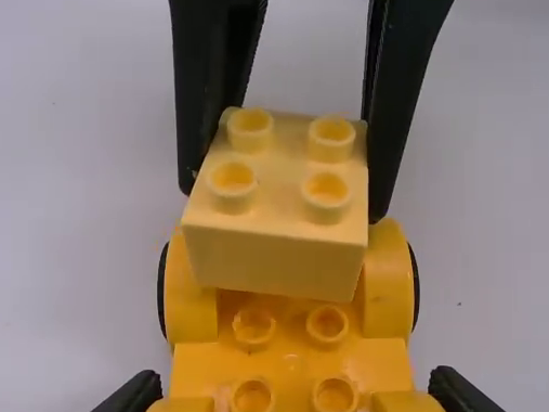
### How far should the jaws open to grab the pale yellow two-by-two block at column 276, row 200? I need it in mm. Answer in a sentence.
The real width of the pale yellow two-by-two block at column 276, row 200 is roughly 33 millimeters.

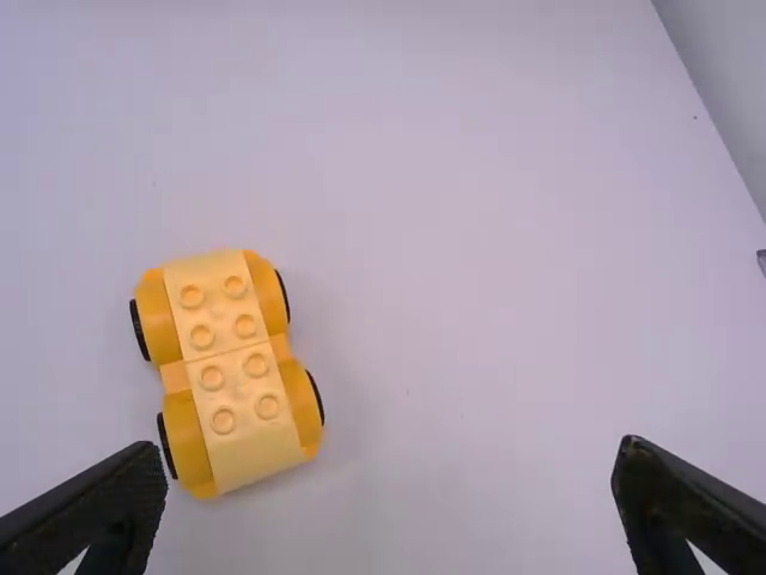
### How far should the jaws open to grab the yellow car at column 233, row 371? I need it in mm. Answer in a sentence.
The real width of the yellow car at column 233, row 371 is roughly 52 millimeters.

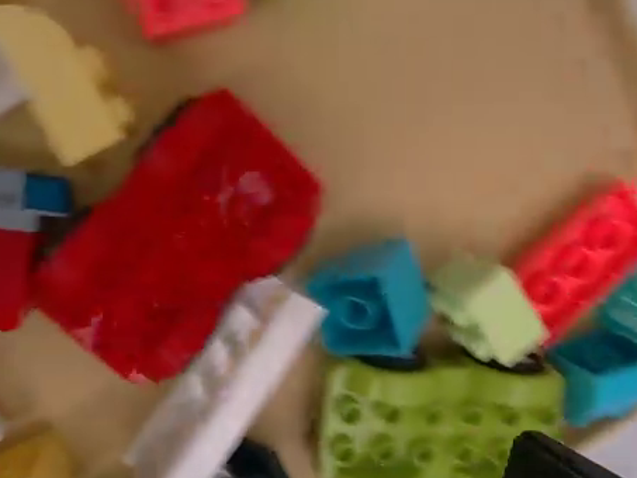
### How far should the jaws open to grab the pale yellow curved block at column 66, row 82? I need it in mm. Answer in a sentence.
The real width of the pale yellow curved block at column 66, row 82 is roughly 25 millimeters.

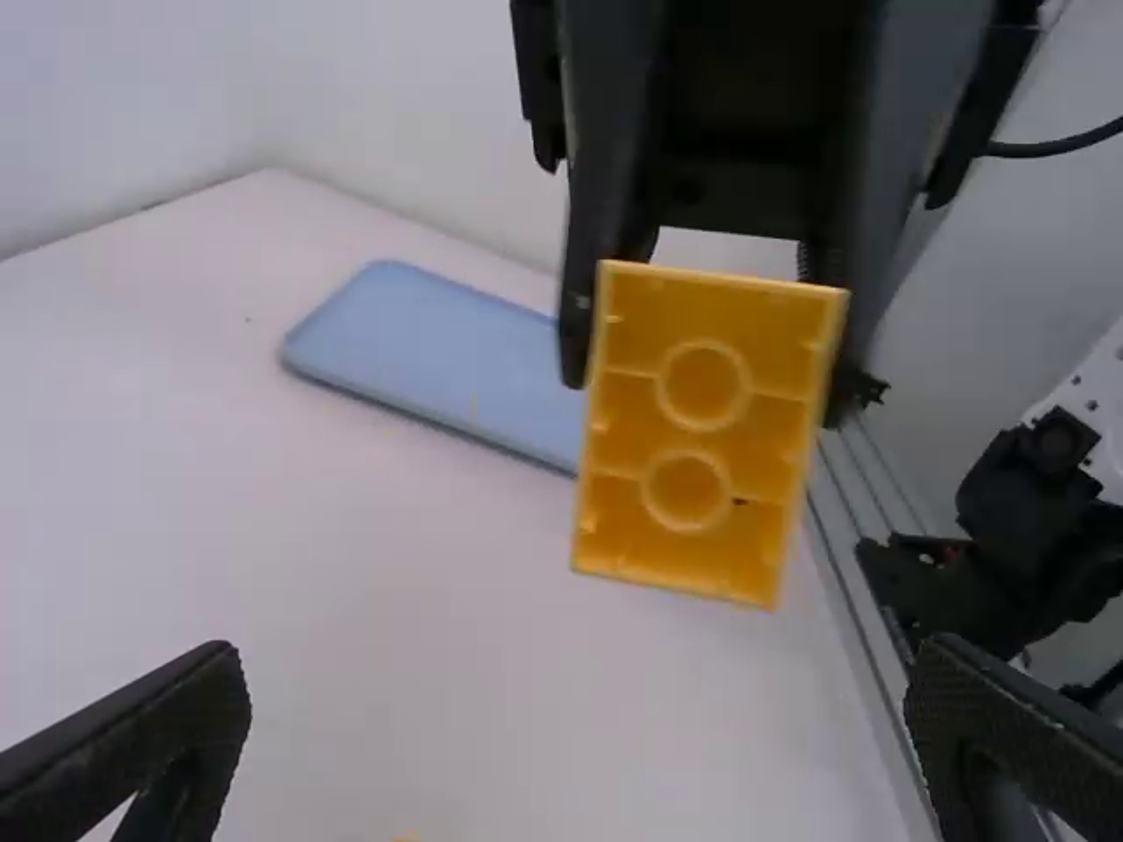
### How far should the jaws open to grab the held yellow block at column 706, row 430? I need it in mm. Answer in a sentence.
The real width of the held yellow block at column 706, row 430 is roughly 32 millimeters.

